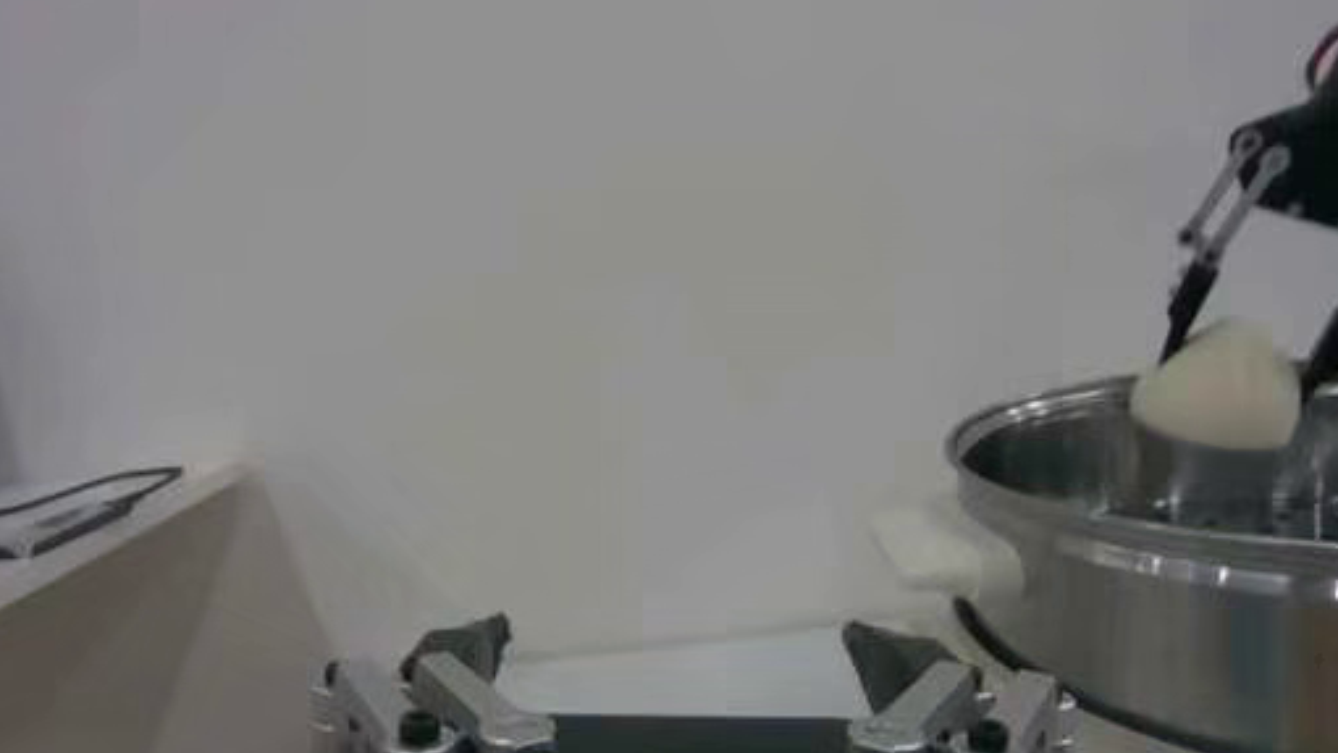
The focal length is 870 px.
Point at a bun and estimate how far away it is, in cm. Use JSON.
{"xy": [1218, 384], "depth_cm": 37.9}
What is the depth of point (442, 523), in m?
0.713
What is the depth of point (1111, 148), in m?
0.630
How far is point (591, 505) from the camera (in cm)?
70.5
